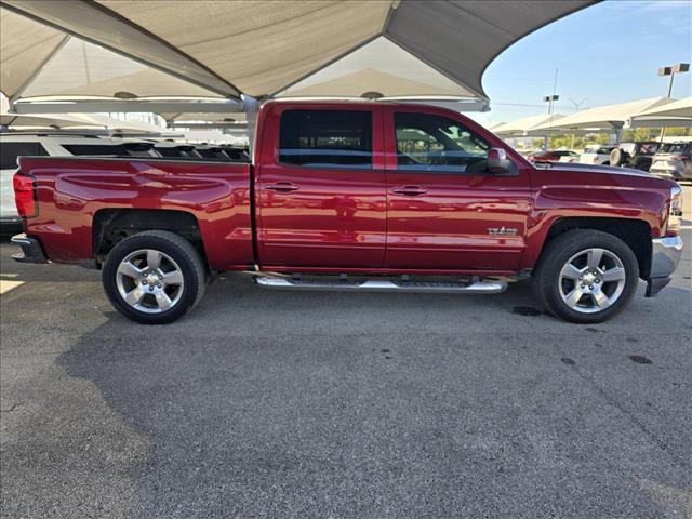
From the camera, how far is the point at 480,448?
2559 mm

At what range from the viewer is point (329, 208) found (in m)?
4.02

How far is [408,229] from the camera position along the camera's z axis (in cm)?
409

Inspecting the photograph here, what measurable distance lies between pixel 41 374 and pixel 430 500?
294 cm

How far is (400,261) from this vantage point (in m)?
4.23

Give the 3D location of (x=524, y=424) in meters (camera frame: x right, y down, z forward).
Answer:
(1.10, 1.01, 2.77)

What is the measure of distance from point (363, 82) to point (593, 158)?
593 inches

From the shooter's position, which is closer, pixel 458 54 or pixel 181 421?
pixel 181 421

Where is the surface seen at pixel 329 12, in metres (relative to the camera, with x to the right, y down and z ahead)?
(-0.29, -4.22, 7.72)

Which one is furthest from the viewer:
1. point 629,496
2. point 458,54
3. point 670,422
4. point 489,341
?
point 458,54

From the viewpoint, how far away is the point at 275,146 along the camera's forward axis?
161 inches

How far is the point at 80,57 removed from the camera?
12297mm

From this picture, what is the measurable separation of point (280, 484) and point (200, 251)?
2706mm

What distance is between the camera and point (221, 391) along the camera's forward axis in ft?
10.3

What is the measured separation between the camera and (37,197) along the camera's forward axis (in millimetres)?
4031

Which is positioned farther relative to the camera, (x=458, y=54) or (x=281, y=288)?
(x=458, y=54)

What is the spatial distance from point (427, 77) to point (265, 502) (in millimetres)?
14724

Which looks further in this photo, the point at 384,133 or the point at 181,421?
the point at 384,133

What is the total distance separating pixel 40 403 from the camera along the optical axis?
3.00m

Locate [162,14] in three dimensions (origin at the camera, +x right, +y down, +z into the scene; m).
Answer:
(-2.44, -3.26, 6.02)

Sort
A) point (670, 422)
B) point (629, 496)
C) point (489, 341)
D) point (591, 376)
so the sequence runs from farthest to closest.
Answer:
point (489, 341), point (591, 376), point (670, 422), point (629, 496)

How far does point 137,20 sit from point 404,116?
4.29 metres

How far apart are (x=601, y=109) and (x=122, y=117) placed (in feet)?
111
